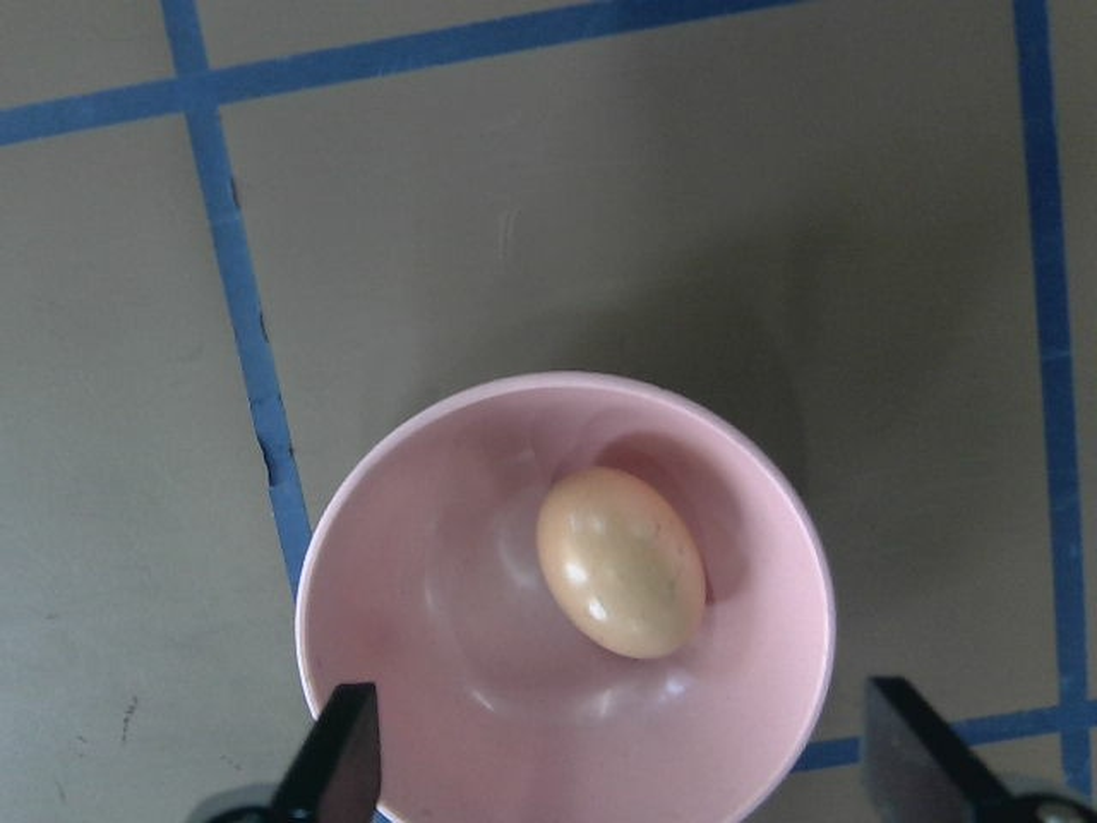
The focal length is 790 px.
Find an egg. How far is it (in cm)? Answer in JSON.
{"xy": [621, 563], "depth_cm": 21.2}
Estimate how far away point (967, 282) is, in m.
0.235
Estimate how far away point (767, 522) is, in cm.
21.0
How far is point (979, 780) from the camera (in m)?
0.111
